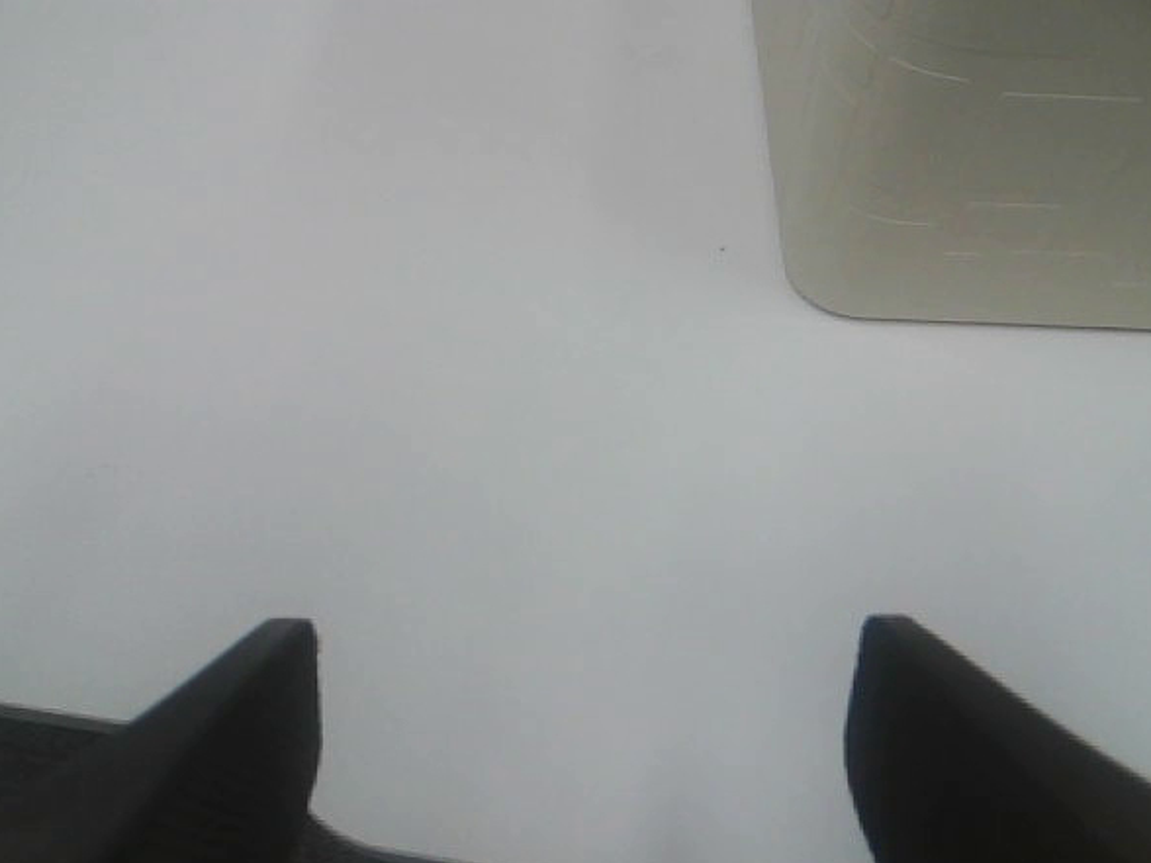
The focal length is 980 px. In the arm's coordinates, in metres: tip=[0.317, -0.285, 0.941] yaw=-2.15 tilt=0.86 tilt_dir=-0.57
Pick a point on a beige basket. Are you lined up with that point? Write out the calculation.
Beige basket: at (985, 155)
Where the gripper would land if lowered straight down: (572, 855)
Error right in the image ≈ 0.145 m
Error up in the image ≈ 0.221 m
Image right, in the arm's axes = (cos(yaw), sin(yaw)) = (cos(-2.15), sin(-2.15)) = (-0.547, -0.837)
Image up, in the arm's axes = (-sin(yaw), cos(yaw)) = (0.837, -0.547)
Move = error right × image right + error up × image up = 0.145 × (-0.547, -0.837) + 0.221 × (0.837, -0.547) = (0.106, -0.242) m
Target = tip + move = (0.317, -0.285) + (0.106, -0.242) = (0.423, -0.527) m
Length of the move = √(0.106² + (-0.242)²) = 0.264 m
Lined up (within 0.02 m)? 0.264 ≥ 0.02, so no
